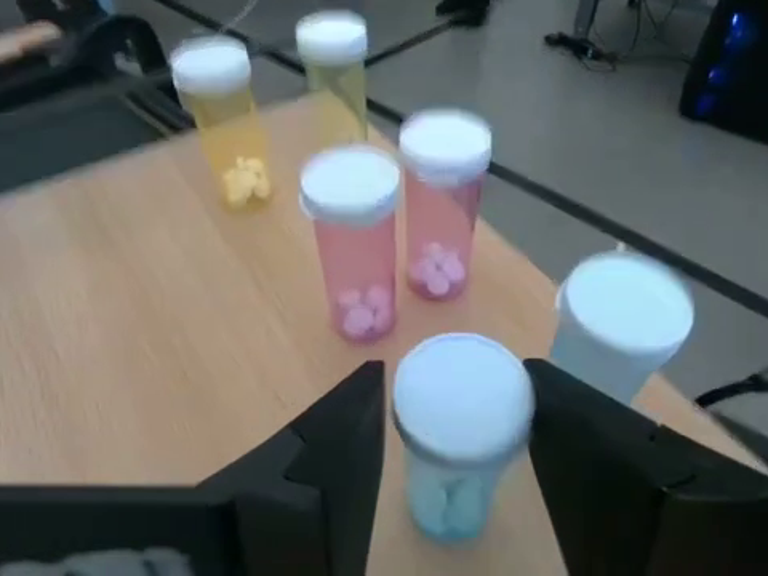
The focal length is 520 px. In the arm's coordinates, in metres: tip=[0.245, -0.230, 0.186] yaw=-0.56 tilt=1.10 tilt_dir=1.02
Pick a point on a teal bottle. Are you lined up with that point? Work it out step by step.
Teal bottle: pixel (463, 420)
Where the gripper would land if it went straight down: (452, 379)
Error right in the image ≈ 0.001 m
Error up in the image ≈ -0.015 m
Image right, in the arm's axes = (cos(yaw), sin(yaw)) = (cos(-0.56), sin(-0.56)) = (0.847, -0.531)
Image up, in the arm's axes = (-sin(yaw), cos(yaw)) = (0.531, 0.847)
Move = error right · image right + error up · image up = 0.001 · (0.847, -0.531) + (-0.015) · (0.531, 0.847) = (-0.007, -0.013) m
New position = tip + move = (0.245, -0.230) + (-0.007, -0.013) = (0.238, -0.243) m
Distance to move = √((-0.007)² + (-0.013)²) = 0.015 m
Lined up (within 0.02 m)? 0.015 < 0.02, so yes
